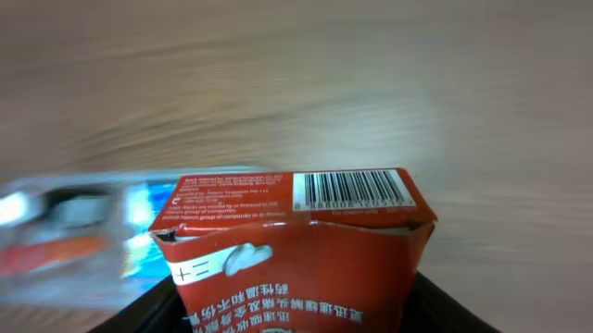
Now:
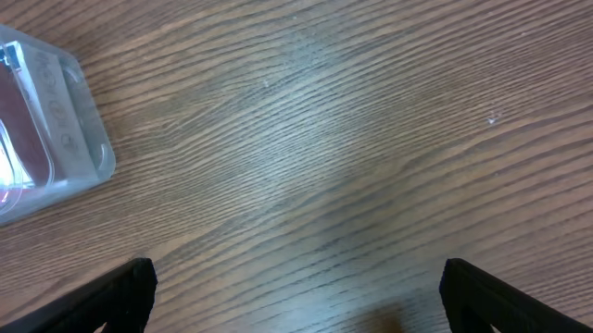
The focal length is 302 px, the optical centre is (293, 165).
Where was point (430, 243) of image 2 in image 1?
out of view
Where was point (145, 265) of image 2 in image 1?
on the gripper
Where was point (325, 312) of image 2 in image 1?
out of view
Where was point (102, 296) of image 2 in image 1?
on the gripper
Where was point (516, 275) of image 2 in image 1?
out of view
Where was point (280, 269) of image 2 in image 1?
out of view
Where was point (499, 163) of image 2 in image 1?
out of view
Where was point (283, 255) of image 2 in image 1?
out of view
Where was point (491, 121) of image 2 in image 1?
out of view
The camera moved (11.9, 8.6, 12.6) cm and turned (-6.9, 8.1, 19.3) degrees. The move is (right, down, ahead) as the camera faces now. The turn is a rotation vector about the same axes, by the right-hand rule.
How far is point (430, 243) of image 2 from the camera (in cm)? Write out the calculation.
Match in image 1: out of view, so can't triangulate
Depth: about 22.8 cm
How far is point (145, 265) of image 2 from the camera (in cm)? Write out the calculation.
Match in image 1: it moves with the camera, so can't triangulate
Depth: about 9.2 cm
